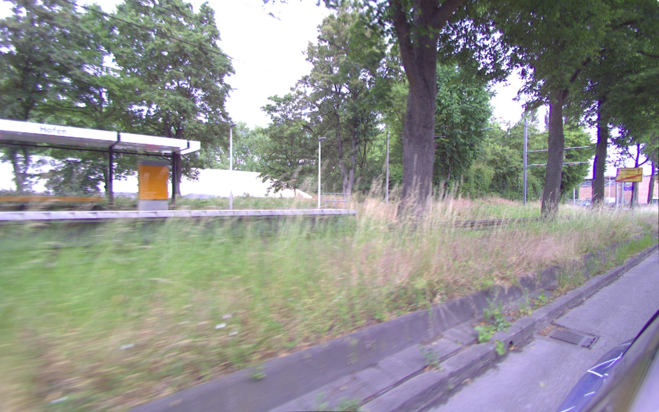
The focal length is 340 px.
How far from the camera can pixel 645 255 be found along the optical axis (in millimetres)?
9184

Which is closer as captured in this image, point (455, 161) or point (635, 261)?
point (635, 261)

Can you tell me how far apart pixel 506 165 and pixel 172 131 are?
3694 cm

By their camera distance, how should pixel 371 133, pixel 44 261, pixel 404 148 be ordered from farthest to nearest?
pixel 371 133, pixel 404 148, pixel 44 261

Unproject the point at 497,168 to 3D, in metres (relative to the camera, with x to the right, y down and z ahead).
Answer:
(22.17, -4.13, 43.90)

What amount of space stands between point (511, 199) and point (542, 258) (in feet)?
138

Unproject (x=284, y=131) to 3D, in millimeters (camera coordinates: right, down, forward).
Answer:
(-2583, -4306, 21631)

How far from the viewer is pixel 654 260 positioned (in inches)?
358

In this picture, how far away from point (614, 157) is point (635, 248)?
1375 cm

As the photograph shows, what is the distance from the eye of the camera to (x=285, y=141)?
23.3 metres

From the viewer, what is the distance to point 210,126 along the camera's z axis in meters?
24.2

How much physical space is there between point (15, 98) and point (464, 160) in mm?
31346

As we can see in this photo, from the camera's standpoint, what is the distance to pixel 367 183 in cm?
2596

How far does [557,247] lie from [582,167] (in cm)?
6487

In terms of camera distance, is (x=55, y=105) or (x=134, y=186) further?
(x=55, y=105)

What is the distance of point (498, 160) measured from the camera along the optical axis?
41507 mm

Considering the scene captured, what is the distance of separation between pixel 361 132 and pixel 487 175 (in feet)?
70.0

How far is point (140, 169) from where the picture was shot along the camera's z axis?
13852mm

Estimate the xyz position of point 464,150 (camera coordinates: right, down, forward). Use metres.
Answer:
(12.94, -4.60, 31.57)

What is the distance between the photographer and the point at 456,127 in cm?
2930

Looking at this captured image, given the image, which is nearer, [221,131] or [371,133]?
[371,133]

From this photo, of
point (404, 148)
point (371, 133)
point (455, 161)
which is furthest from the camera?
point (455, 161)

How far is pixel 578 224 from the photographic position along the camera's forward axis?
8.94 metres
